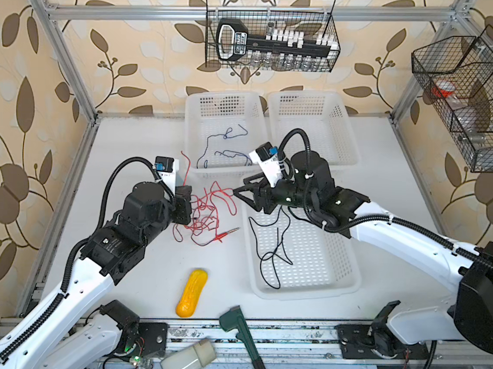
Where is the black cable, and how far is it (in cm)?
(279, 240), 90.6 cm
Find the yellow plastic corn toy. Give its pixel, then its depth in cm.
(196, 284), 80.3 cm
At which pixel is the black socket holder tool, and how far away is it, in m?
(233, 40), 0.851 m
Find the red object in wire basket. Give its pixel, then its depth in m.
(446, 88), 0.817 m
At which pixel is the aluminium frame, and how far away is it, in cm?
(163, 338), 75.2 cm
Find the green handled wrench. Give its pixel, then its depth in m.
(233, 318), 0.775 m
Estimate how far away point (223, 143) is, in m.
1.137
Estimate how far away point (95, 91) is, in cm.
118.8
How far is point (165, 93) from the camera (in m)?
1.183
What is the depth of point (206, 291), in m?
0.825
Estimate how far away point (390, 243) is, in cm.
50.9
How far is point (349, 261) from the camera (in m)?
0.782
